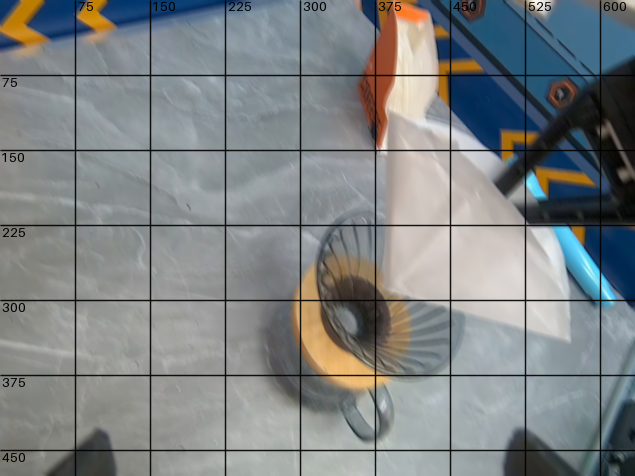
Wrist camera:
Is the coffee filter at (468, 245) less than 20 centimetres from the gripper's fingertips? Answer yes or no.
yes

